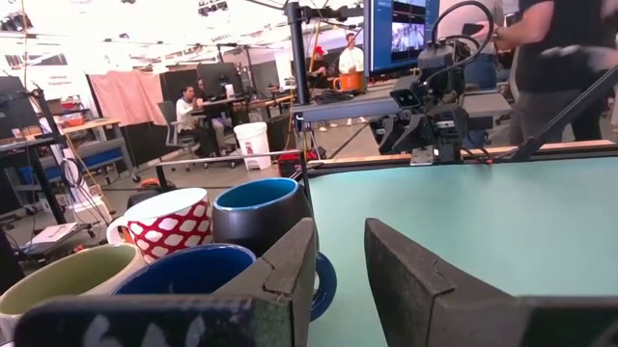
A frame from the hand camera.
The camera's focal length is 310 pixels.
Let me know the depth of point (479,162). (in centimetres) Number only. 71.0
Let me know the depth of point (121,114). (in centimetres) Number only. 366.1
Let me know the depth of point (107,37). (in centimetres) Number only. 433.5
